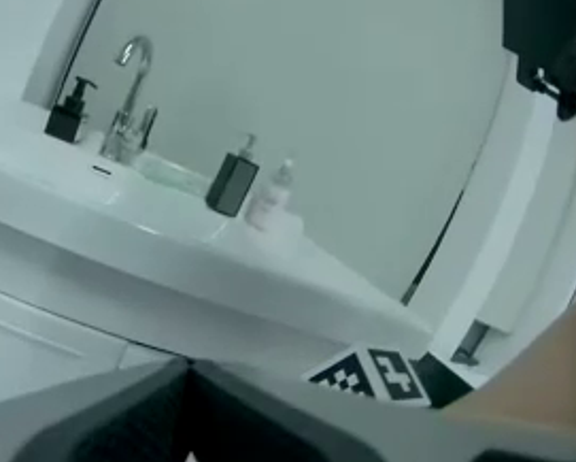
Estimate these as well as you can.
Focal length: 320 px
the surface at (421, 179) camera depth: 128.9cm
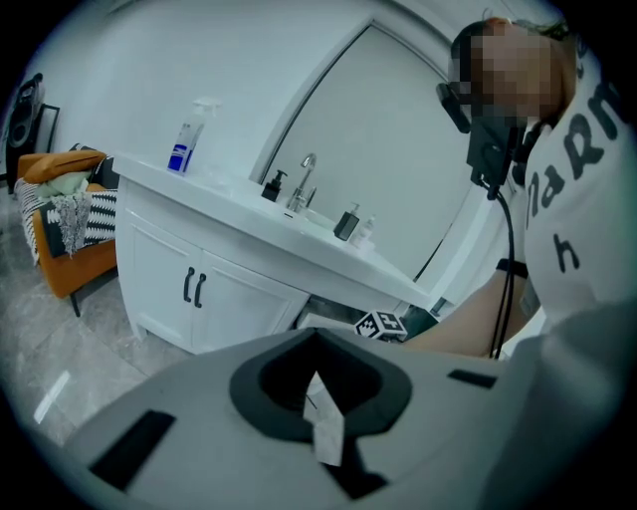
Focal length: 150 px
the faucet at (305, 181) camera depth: 64.3cm
